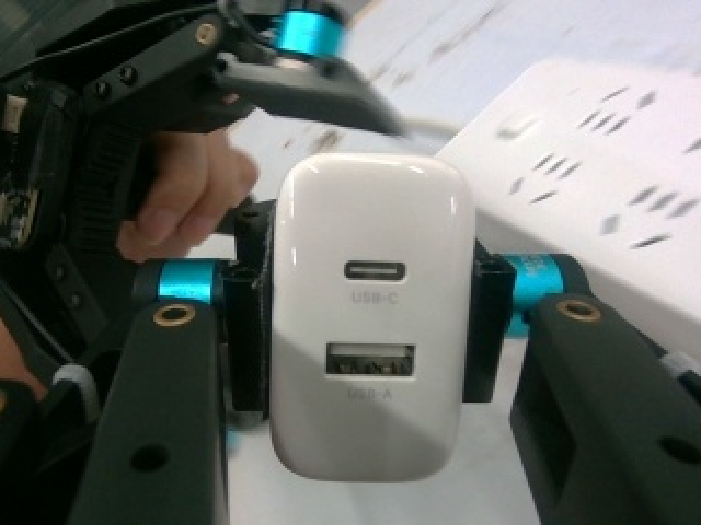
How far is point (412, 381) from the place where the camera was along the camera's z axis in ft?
0.282

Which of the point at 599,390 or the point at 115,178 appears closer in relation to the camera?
the point at 599,390

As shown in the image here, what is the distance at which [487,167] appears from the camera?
211mm

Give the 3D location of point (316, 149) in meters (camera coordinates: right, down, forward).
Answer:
(-0.028, -0.090, 0.378)

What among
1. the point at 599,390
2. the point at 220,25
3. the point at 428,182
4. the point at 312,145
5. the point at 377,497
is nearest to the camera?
the point at 599,390

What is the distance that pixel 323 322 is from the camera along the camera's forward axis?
0.276 feet

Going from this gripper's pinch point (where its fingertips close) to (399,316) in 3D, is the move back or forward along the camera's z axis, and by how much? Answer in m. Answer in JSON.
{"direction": "back", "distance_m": 0.028}

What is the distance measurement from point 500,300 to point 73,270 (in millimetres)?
106

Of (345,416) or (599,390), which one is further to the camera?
(345,416)

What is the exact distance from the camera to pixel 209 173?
0.580 ft

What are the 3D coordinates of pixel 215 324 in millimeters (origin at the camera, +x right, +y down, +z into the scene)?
(-22, 10, 75)

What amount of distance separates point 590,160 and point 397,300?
135 mm

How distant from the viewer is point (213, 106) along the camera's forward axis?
0.124m

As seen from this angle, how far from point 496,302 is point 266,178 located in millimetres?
329

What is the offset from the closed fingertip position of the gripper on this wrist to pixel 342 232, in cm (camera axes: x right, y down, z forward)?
(-0.1, -1.2, -3.0)

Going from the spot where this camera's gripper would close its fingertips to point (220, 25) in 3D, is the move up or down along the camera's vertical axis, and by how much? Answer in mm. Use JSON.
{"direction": "up", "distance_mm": 62}

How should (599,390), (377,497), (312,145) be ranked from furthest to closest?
(312,145)
(377,497)
(599,390)

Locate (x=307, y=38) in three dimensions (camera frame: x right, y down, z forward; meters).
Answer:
(-0.010, -0.051, 0.107)

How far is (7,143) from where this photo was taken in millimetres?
128

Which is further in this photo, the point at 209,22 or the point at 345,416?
the point at 209,22

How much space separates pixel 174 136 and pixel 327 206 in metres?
0.102

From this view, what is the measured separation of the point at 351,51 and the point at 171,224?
1.175ft

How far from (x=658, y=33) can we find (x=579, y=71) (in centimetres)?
7.1

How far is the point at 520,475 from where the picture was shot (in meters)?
0.157

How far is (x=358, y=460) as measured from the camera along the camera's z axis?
3.42 inches

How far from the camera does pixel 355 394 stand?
0.085 metres

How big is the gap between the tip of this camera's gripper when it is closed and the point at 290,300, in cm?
3.1
